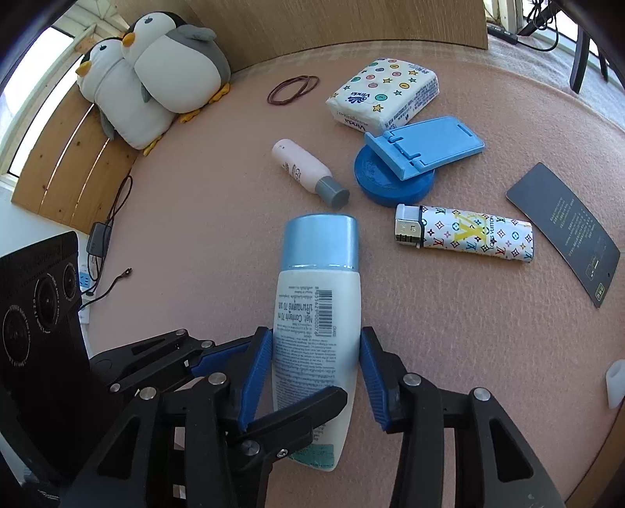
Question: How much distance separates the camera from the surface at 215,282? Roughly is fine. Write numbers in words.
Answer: One hundred eighty-one millimetres

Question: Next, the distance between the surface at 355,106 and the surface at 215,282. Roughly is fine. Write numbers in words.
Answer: One hundred sixty-six millimetres

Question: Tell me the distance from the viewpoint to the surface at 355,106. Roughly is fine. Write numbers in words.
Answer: One hundred thirty-one millimetres

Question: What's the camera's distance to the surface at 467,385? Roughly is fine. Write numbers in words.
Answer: Ninety-six millimetres

